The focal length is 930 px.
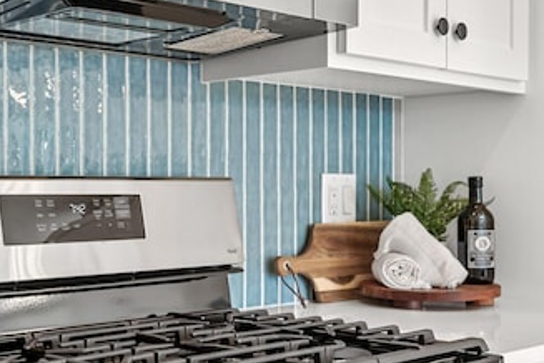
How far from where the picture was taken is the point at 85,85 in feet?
5.58

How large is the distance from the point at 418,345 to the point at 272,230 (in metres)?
0.65

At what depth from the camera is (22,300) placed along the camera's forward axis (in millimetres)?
1505

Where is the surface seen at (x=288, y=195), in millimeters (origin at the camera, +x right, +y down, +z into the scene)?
(36, 32, 2101)

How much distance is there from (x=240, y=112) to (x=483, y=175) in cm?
67

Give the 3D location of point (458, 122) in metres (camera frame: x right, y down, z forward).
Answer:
(0.45, -0.14, 2.35)

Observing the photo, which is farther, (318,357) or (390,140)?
(390,140)

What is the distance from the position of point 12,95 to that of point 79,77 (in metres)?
0.15

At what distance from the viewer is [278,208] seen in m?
2.07

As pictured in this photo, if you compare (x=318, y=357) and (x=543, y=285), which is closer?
(x=318, y=357)

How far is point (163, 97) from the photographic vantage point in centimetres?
185

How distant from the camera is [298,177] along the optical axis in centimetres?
213

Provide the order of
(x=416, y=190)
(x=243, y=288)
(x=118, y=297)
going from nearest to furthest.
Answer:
(x=118, y=297), (x=243, y=288), (x=416, y=190)

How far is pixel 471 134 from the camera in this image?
233 centimetres

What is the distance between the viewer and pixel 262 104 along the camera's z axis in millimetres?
2057

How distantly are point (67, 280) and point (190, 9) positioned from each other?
50cm

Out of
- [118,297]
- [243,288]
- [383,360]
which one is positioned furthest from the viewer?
[243,288]

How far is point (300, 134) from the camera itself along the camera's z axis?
7.02ft

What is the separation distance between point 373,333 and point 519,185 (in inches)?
33.4

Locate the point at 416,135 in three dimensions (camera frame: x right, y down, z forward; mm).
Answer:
(366, -116, 2427)

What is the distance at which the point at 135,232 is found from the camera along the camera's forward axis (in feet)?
5.47

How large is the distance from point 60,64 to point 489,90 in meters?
1.02
